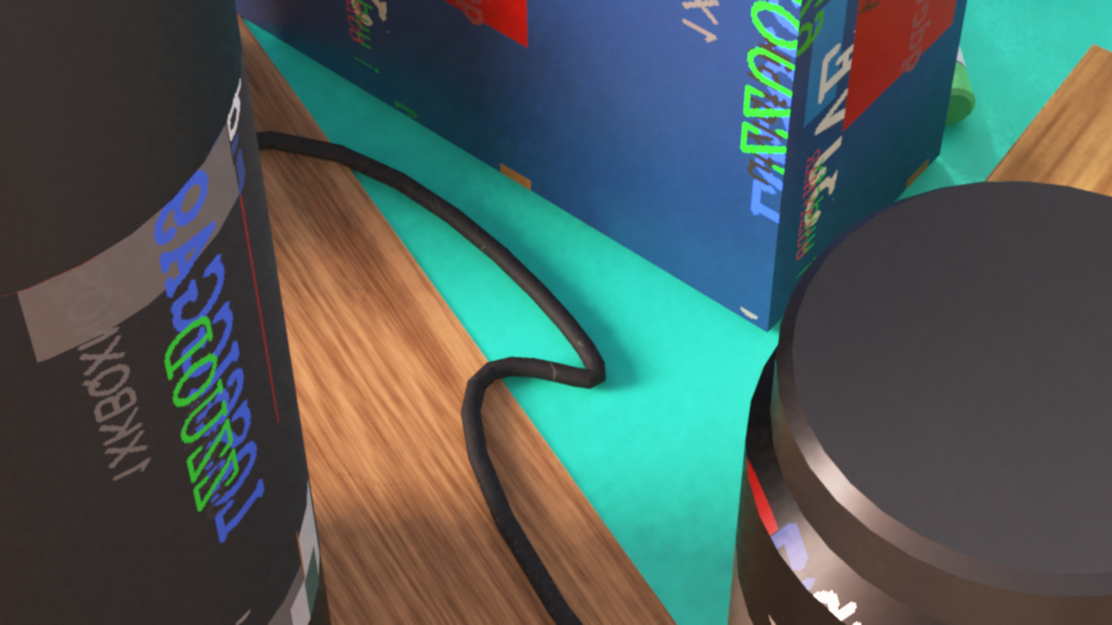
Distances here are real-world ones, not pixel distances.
The spot at pixel (764, 335) and the spot at pixel (699, 305) are 14 millimetres apart.
The spot at pixel (893, 197) and the spot at pixel (788, 536) are 168 millimetres apart.
The spot at pixel (975, 451) and the spot at pixel (921, 452) are 7 millimetres apart.
The z-distance from the camera to the spot at pixel (788, 536) is 307 millimetres.
The spot at pixel (921, 452) lies at roughly 293 millimetres from the camera.
The depth of the spot at pixel (893, 197) is 462 millimetres.
From the viewpoint of this photo, the spot at pixel (764, 335) is 444 millimetres away.
